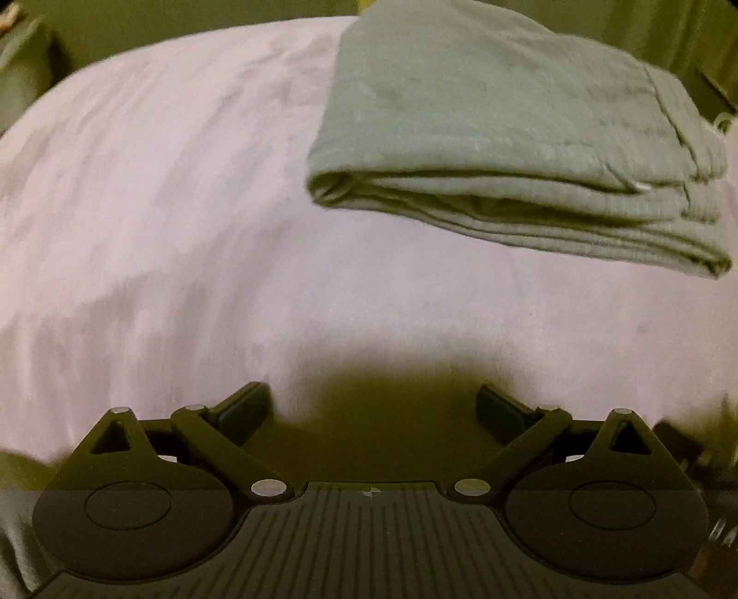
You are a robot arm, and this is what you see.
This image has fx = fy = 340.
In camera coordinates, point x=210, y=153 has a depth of 189 millimetres.
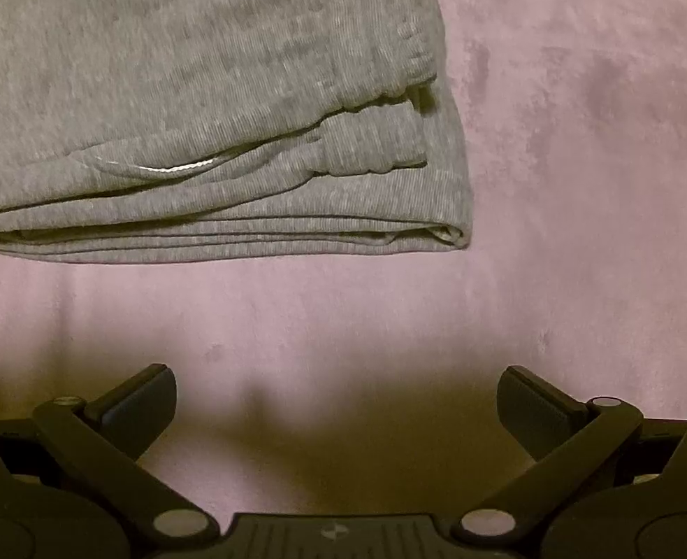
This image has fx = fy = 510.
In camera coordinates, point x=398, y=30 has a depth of 249 millimetres.
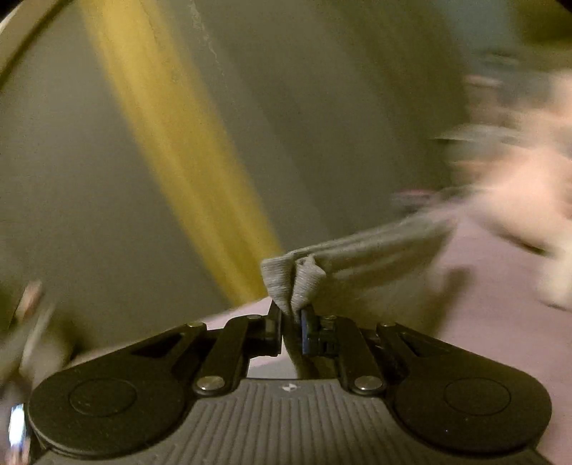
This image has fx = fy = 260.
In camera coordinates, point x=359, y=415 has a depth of 48 millimetres.
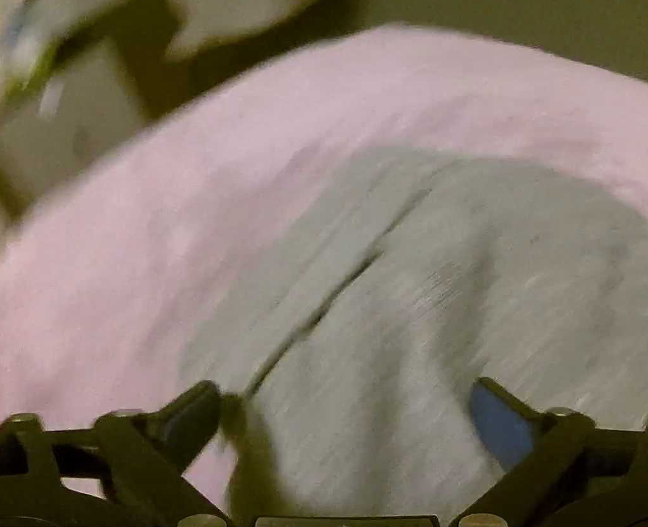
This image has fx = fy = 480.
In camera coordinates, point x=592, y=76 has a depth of 301 millimetres.
